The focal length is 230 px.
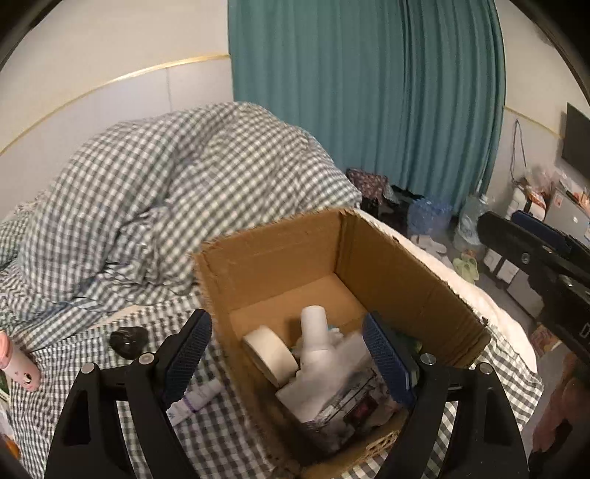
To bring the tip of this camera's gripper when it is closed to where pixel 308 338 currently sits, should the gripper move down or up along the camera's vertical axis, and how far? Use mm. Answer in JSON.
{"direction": "down", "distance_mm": 60}

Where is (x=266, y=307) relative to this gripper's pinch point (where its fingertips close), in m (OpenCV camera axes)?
(-0.032, 0.056, 0.236)

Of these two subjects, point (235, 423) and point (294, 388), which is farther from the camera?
point (235, 423)

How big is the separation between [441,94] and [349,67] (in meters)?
0.86

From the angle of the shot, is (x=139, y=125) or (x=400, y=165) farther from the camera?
(x=400, y=165)

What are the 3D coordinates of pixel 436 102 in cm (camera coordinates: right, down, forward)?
(131.4, -131.6, 133.2)

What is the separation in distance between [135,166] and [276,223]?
260 millimetres

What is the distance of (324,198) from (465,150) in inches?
70.62

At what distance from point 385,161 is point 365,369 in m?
2.11

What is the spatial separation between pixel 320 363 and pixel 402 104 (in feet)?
7.30

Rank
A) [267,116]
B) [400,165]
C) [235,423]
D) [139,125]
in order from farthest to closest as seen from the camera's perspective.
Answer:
[400,165] → [267,116] → [139,125] → [235,423]

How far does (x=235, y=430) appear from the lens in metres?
0.22

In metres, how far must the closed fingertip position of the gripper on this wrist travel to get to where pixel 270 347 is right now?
0.12

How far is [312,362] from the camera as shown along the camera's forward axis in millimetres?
208

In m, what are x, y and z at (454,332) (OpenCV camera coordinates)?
(0.184, 0.088, 0.187)

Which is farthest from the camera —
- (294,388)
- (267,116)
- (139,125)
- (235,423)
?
(267,116)

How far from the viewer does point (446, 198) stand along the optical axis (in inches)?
65.19

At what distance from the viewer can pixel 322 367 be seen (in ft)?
0.66

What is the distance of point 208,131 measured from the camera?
394mm

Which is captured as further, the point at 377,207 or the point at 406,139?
the point at 406,139

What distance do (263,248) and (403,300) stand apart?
20.2 centimetres

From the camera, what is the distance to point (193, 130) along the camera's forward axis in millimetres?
363

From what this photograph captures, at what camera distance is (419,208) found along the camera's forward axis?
1427 mm

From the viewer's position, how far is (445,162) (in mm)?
1536

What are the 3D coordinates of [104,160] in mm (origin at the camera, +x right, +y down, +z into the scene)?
(-301, -153, 263)

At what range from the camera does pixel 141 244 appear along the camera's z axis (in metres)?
0.33

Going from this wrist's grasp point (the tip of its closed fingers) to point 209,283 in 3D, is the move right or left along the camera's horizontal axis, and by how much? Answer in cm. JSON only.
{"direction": "left", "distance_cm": 8.9}
